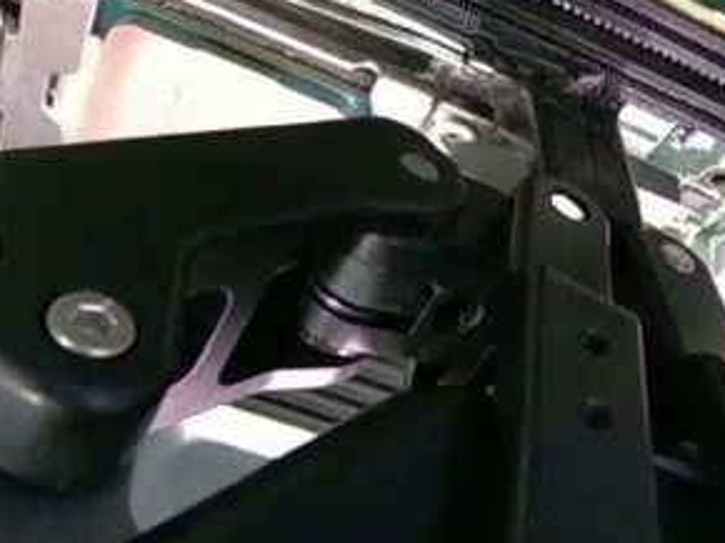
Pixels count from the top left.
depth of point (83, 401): 0.072 m
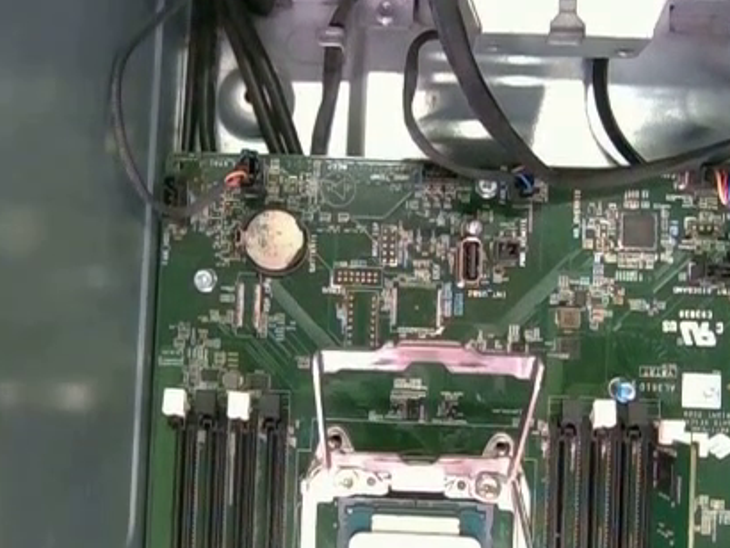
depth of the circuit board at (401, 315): 0.238 m
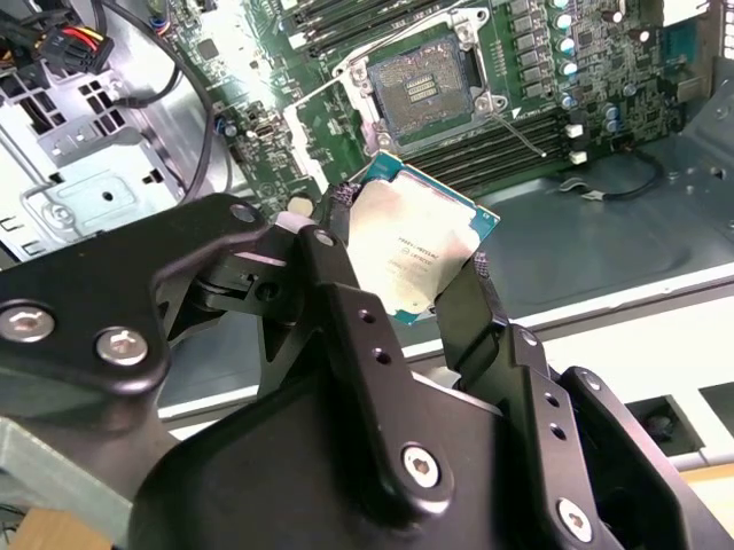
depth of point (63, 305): 0.066 m
